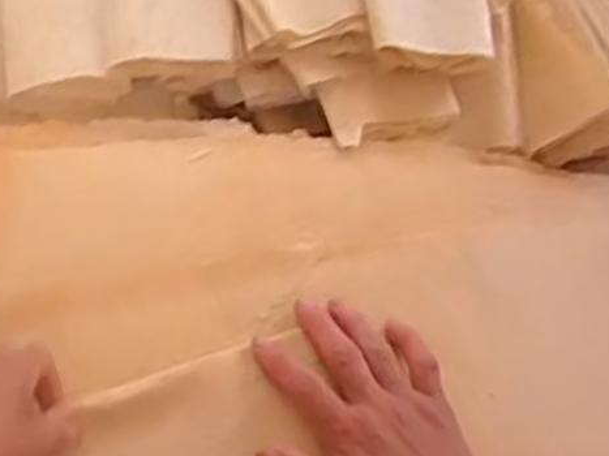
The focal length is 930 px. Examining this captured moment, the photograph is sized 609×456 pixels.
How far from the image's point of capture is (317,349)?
0.607 meters

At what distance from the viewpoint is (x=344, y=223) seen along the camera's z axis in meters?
0.681

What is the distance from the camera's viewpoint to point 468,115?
2.555 ft

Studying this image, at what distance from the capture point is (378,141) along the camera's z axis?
2.417 feet

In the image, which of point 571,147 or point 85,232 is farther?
point 571,147

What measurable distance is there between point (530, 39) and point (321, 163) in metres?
0.209

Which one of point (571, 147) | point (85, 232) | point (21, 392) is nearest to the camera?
point (21, 392)

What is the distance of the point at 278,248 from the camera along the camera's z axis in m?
0.657

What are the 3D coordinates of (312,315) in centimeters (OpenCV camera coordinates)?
(0.4, 5.9, 62.9)

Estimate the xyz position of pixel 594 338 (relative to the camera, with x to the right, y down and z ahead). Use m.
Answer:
(0.202, 0.080, 0.701)

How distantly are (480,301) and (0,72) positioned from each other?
15.81 inches

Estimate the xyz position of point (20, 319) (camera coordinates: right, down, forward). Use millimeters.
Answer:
(-195, 63, 616)

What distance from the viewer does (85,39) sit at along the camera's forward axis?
713 mm

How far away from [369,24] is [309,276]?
0.211 m

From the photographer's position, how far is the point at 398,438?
0.575 meters

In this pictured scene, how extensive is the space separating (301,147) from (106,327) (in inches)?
7.94

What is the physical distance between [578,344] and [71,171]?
38.3cm

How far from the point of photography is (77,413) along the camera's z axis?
0.553 meters

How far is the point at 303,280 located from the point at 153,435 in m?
0.158

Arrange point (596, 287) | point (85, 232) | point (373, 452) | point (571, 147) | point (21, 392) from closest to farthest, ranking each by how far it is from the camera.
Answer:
point (21, 392), point (373, 452), point (85, 232), point (596, 287), point (571, 147)

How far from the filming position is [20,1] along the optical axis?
2.416ft

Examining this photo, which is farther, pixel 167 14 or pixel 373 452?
pixel 167 14

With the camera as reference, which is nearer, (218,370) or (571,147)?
(218,370)
